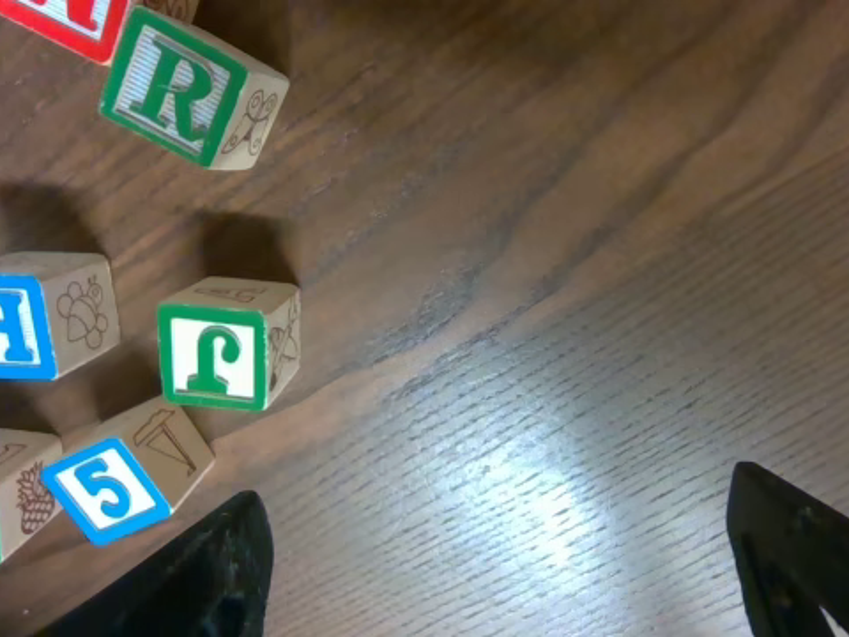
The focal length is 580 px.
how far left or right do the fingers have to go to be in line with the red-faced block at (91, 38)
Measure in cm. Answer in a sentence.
The lateral move that lines the hand up with the red-faced block at (91, 38) is 9.2cm left.

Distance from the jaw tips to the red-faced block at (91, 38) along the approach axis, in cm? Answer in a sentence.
Along the tool axis, the red-faced block at (91, 38) sits beyond the tool tip by 7.7cm.

